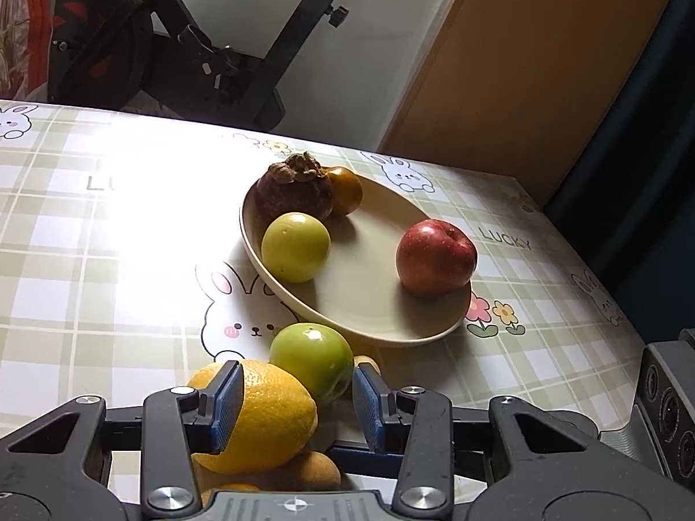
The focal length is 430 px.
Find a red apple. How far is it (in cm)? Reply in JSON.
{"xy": [436, 257], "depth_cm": 30.0}
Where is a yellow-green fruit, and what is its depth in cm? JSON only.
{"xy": [295, 247], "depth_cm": 27.9}
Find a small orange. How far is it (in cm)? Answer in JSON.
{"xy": [344, 190], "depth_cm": 35.7}
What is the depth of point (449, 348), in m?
0.314
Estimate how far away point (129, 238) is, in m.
0.287
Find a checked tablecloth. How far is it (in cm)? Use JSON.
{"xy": [18, 238], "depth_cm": 25.2}
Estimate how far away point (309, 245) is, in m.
0.281
